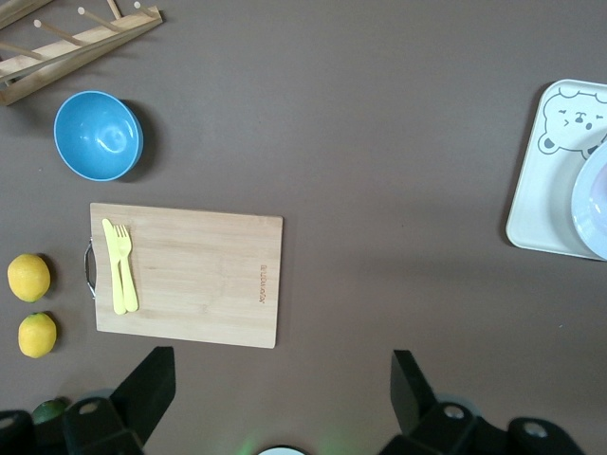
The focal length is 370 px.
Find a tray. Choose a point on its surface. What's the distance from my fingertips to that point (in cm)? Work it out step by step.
Where the fingertips would meet: at (283, 370), depth ≈ 16.4 cm
Tray: at (544, 190), depth ≈ 59.3 cm
Ahead = object depth - fingertip depth = 59.3 - 16.4 = 42.9 cm
Right of the fingertips ≈ 39.8 cm
Down from the fingertips ≈ -13.0 cm
Straight-line distance = √(ahead² + right² + down²) = √(42.9² + 39.8² + (-13.0)²) = 59.9 cm
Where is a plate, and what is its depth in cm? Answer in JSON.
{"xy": [592, 198], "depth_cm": 59.4}
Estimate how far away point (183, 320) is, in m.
0.657
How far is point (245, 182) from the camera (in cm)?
61.5
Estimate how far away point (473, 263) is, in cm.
62.6
